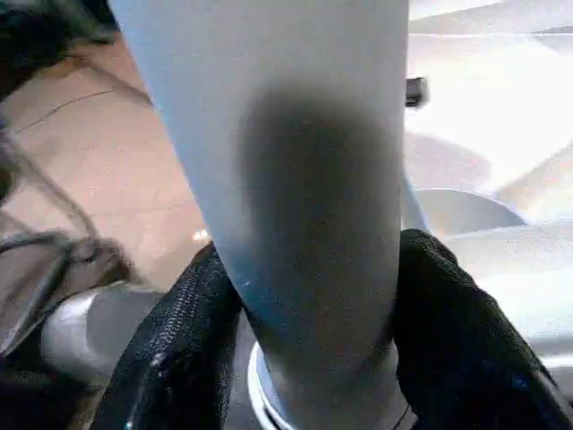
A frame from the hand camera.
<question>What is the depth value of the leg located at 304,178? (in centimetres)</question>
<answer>Around 5.7 cm.</answer>
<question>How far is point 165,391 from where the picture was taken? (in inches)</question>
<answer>The camera is 2.4 in from point 165,391.</answer>
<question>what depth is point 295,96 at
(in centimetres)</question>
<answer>Its depth is about 4.9 cm.</answer>
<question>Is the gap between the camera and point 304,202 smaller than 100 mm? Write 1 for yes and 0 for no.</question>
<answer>1</answer>
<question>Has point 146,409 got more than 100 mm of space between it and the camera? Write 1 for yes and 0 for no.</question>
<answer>0</answer>
